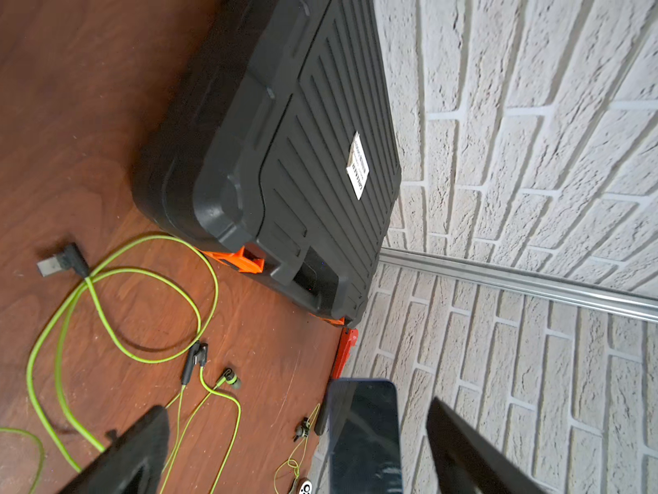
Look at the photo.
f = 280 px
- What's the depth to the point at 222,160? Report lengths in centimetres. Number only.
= 14.7
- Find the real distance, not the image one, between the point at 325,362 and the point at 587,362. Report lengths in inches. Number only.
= 20.2
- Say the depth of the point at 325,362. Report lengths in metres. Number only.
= 0.544
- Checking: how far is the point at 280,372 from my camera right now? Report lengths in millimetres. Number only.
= 389
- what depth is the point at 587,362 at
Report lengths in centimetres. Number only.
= 59.2
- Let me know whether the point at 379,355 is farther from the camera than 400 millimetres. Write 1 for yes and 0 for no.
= 1
